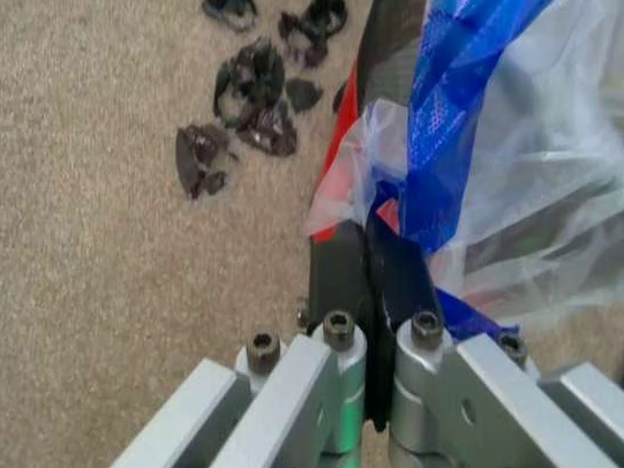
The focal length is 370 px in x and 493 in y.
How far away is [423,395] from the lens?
0.284 ft

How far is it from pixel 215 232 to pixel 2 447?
0.190 m

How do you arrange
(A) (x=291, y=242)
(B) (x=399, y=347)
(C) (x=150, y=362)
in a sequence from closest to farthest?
(B) (x=399, y=347), (C) (x=150, y=362), (A) (x=291, y=242)

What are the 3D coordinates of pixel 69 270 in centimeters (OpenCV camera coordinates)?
(-20.0, 2.3, 31.8)

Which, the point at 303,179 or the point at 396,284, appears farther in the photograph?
the point at 303,179

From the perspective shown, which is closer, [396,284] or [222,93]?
[396,284]

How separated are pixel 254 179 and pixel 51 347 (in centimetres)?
20.1

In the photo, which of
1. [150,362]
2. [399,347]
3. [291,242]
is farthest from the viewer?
[291,242]

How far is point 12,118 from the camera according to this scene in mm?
343

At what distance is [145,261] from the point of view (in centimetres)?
33.6

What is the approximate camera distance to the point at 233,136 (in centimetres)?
39.7

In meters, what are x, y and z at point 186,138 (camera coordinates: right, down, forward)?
(-0.126, -0.072, 0.381)

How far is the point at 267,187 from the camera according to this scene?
39.0 centimetres

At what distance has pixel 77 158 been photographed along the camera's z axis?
13.69 inches

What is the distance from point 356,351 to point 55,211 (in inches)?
13.22

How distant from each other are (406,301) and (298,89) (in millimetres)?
366

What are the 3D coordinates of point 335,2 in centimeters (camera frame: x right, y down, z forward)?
(3.1, -22.8, 49.1)

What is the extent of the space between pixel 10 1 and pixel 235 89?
22.0 centimetres

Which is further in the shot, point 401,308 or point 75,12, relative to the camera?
point 75,12

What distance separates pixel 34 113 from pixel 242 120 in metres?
0.188

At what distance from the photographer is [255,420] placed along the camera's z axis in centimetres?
6.5

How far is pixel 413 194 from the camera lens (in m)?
0.118

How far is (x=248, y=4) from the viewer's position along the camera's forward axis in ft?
1.490
